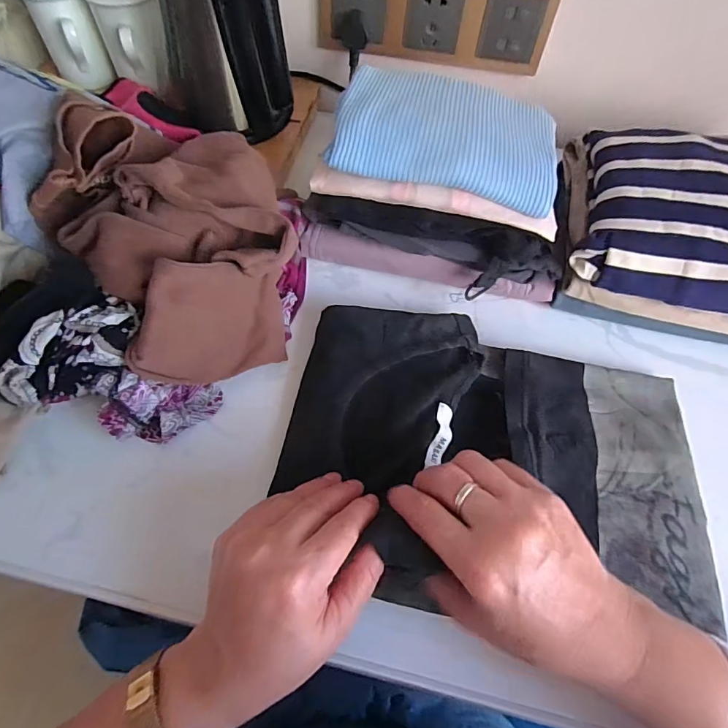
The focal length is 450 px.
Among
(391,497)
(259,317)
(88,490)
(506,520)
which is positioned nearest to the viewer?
(506,520)

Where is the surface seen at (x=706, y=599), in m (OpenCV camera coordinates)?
(0.218, 0.150, 0.302)

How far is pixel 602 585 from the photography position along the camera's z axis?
0.24 m

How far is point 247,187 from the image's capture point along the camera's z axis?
0.38 metres

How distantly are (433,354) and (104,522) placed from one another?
0.28 m

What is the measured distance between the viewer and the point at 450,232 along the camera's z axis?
1.296 ft

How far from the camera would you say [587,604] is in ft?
0.77

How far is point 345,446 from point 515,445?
0.12 metres

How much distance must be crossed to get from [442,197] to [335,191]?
9.3 centimetres

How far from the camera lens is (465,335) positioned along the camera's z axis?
0.40 metres

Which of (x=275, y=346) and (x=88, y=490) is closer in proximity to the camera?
(x=88, y=490)

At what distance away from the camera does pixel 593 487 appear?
1.103 feet

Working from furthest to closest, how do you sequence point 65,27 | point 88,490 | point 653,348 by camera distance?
point 65,27 > point 653,348 > point 88,490

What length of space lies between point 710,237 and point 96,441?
0.51 m

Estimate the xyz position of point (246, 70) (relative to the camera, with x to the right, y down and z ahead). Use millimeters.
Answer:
(-124, -310, 468)

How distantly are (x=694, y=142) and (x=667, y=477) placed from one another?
0.32 metres

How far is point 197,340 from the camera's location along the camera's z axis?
35.0 cm

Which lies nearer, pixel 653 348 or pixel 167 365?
pixel 167 365

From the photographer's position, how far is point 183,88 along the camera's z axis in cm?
49.0

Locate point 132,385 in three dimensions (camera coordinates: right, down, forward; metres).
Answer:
(-0.175, 0.016, 0.335)

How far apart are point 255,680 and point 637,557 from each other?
0.837ft

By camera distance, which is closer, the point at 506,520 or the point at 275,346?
the point at 506,520

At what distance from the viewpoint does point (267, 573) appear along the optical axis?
224mm
